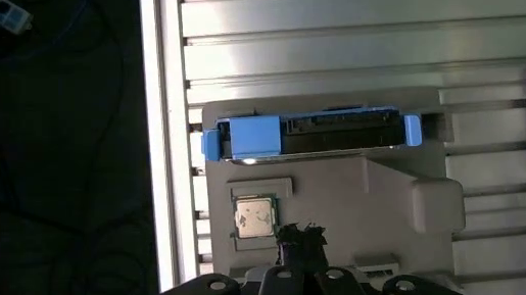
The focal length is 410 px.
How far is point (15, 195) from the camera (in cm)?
113.6
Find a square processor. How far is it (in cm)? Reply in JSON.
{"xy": [253, 211], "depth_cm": 34.6}
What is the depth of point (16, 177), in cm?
113.7
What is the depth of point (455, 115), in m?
0.375
